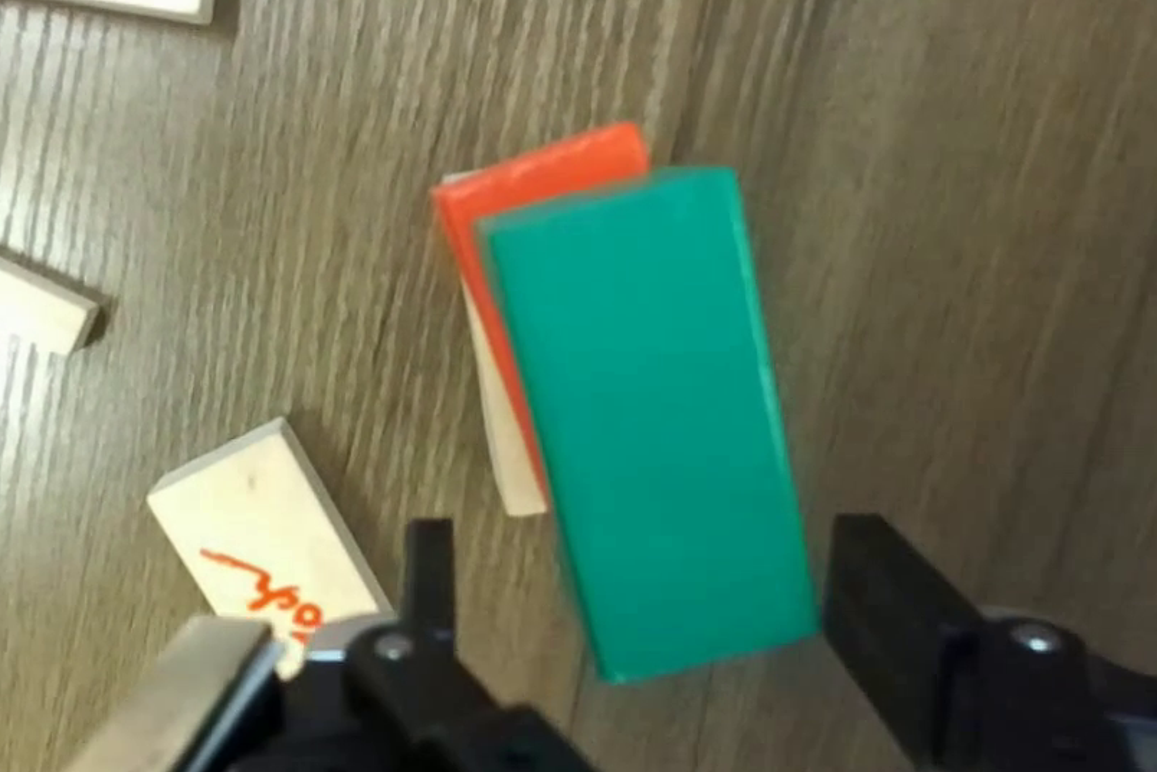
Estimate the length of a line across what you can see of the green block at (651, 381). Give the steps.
Real size ≈ 6.4 cm
Opposite edges: (603, 190), (721, 657)
Size in pixels = √((721 − 603)² + (657 − 190)²) = 482 px
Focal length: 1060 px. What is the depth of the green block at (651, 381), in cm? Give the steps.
Distance = focal length × real size / size in pixels = 1060 × 6.4 / 482 = 14.1 cm
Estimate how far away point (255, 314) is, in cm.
20.6
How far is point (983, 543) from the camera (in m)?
0.232
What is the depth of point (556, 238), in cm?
12.9
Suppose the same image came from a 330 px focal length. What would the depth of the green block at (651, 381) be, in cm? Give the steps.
Distance = focal length × real size / size in pixels = 330 × 6.4 / 482 = 4.4 cm
